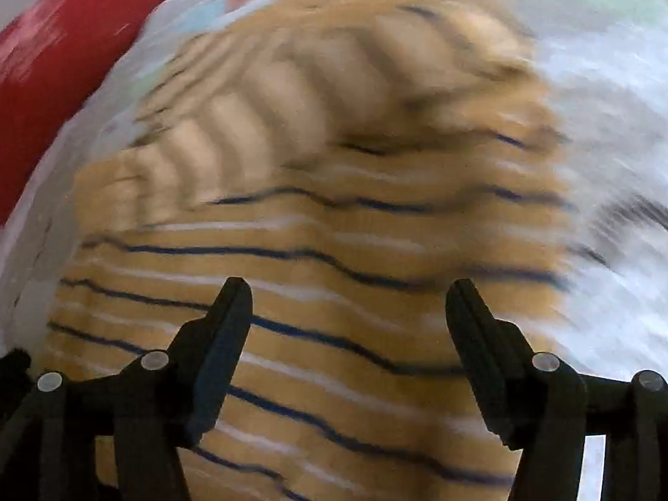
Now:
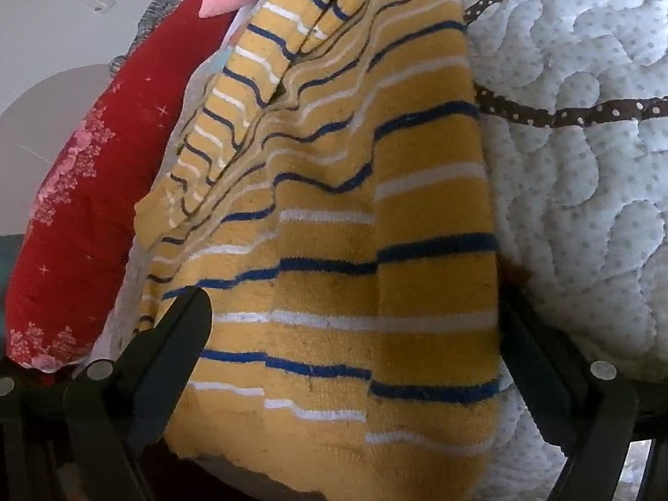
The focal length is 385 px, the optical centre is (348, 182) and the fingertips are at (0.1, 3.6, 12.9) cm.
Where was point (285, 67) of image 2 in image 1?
[329, 139]
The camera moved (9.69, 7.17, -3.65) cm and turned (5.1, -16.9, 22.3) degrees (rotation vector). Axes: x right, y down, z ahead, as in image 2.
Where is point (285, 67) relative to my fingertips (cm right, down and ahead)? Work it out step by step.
In image 1: (329, 139)
Lens distortion: small
Corrected for the turn = (329, 139) rotated by (-5.1, 16.9, -22.3) degrees = (433, 161)
Parallax in x = 433 - 285 = 148 px
Pixels from centre = 433 - 348 = 85 px
Depth = (focal length × move right - pixels from centre × move ahead) / parallax = (385 × 9.69 - 85 × (-3.65)) / 148 = (3730.65 - (-310.25)) / 148 = 4040.9 / 148 = 27.3 cm
Right of the camera ≈ -4.7 cm
Down from the camera ≈ -8.4 cm
Offset = (right, down, depth) - fingertips = (-4.7, -8.4, 27.3) - (0.1, 3.6, 12.9) = (-4.8, -12.0, 14.4) cm
Between the fingers? no
